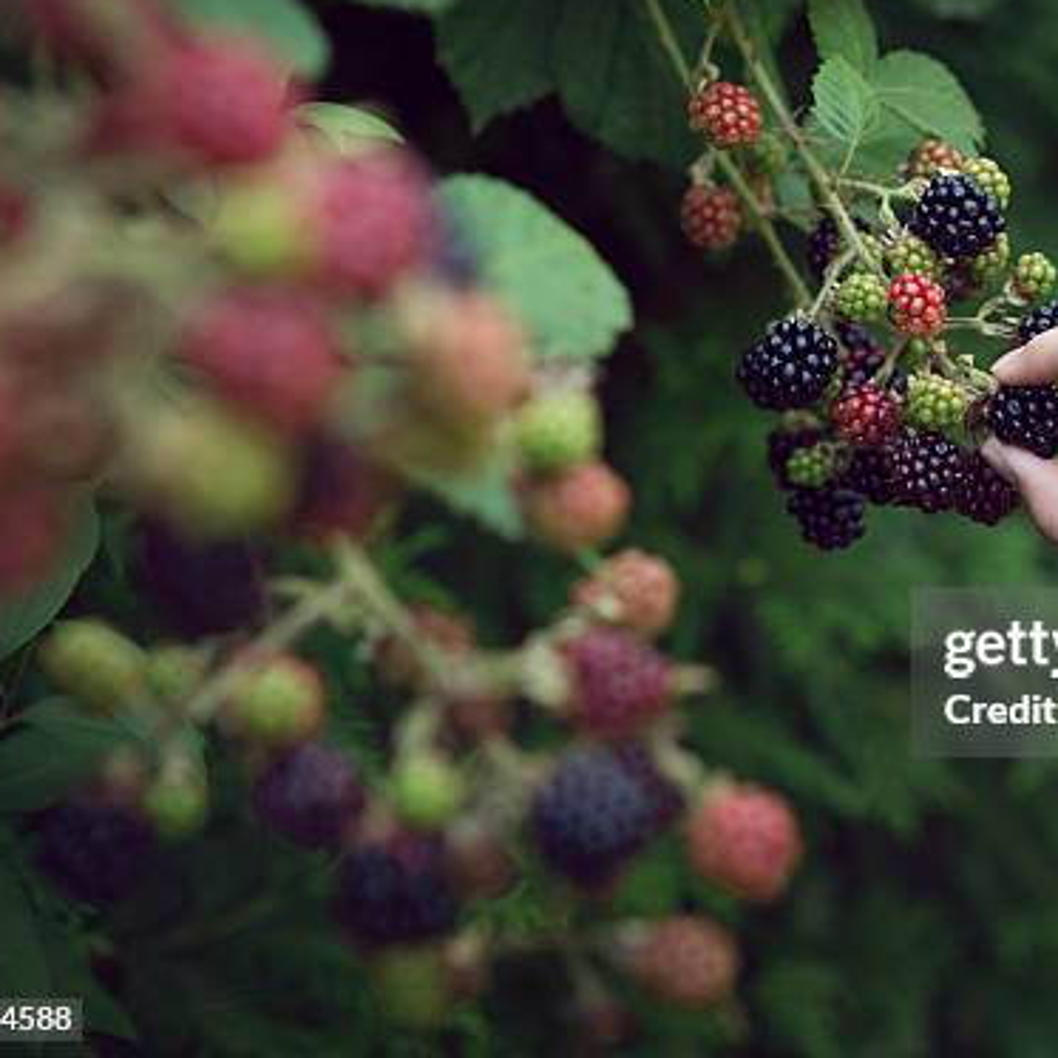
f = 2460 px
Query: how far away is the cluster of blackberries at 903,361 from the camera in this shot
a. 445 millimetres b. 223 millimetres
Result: a
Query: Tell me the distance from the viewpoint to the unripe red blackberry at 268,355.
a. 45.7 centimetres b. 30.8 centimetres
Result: b
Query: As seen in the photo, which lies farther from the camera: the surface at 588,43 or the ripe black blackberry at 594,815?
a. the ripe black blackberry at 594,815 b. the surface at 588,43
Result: b
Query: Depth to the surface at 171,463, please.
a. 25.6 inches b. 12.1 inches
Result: b
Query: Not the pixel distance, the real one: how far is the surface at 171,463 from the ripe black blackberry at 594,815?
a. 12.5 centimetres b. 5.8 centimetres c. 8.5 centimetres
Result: c
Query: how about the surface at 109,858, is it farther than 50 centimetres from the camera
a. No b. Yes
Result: a
